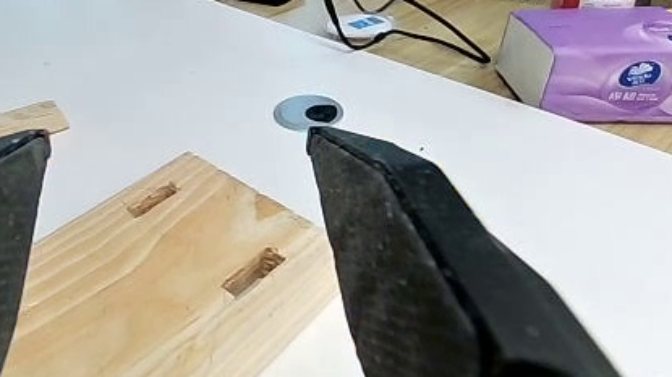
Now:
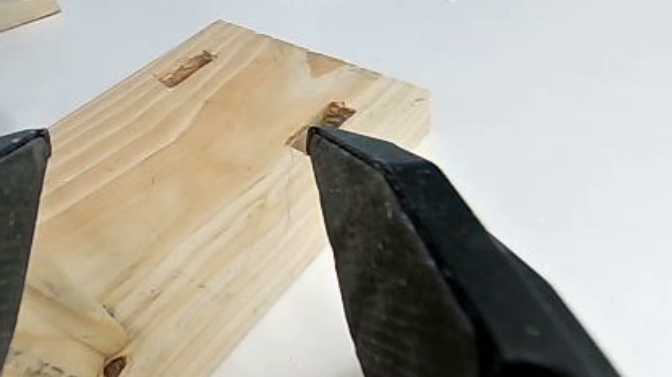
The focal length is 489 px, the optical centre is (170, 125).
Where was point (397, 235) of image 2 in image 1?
on the gripper
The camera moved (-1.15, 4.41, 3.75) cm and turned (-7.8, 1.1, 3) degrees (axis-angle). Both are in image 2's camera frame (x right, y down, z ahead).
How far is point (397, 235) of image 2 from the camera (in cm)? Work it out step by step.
Same point in image 1: it moves with the camera, so can't triangulate
Depth ≈ 6.5 cm
